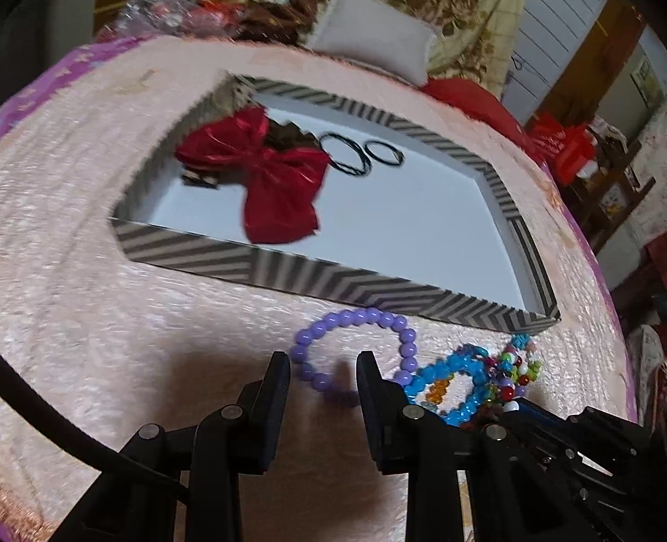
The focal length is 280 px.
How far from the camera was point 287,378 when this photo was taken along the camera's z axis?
0.337 feet

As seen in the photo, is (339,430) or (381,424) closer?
(381,424)

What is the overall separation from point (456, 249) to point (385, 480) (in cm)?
19.2

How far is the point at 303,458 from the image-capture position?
0.11 m

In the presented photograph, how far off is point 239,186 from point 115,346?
5.33 inches

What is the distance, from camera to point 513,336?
19.9 cm

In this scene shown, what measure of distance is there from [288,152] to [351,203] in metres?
0.06

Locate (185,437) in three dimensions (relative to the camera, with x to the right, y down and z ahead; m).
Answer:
(-0.043, 0.047, 0.061)

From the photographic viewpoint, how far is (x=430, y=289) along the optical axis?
14.2 centimetres

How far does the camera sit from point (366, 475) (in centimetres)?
11.1

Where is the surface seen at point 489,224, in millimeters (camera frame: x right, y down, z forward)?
(179, -55, 279)

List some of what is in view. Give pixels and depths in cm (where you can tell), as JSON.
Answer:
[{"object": "striped tray", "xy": [315, 274], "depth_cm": 13.5}, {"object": "red bow", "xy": [275, 178], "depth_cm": 17.4}, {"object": "purple bead bracelet", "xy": [356, 322]}, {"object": "red bag", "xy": [564, 143]}]

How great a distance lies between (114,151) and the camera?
0.17m

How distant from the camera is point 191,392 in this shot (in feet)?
0.36

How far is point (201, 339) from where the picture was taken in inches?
4.91

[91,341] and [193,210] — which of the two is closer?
[91,341]

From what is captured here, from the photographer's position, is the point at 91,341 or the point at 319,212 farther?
the point at 319,212

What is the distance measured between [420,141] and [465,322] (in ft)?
0.73
